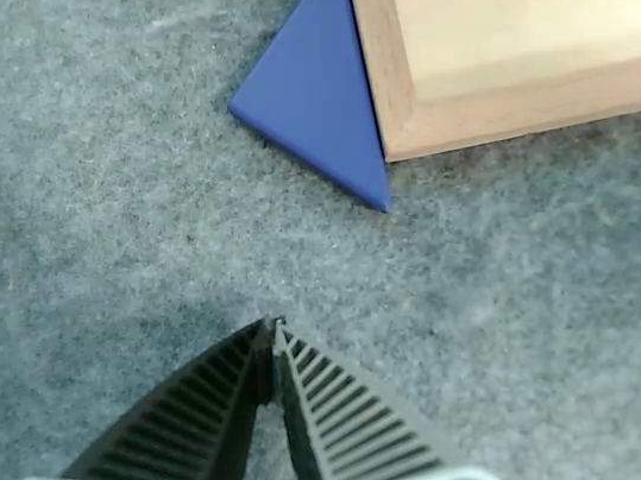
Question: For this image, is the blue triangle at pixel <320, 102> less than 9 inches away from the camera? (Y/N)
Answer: Y.

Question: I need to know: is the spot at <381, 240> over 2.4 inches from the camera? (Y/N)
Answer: Y.

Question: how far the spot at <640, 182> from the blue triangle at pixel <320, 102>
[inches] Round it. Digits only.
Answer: 3

